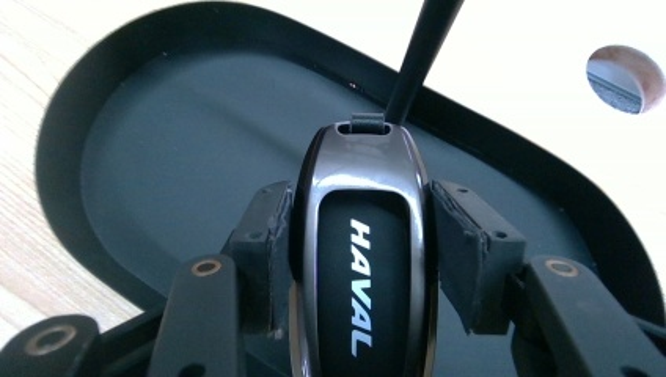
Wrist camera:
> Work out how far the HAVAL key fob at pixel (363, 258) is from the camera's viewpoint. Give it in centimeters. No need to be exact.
9
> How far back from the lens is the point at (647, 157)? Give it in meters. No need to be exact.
0.20
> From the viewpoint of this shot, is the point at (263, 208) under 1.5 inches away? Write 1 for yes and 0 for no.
0
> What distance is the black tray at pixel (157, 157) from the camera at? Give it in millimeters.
189
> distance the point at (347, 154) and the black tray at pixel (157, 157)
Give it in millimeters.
135
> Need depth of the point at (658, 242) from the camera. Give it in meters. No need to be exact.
0.19
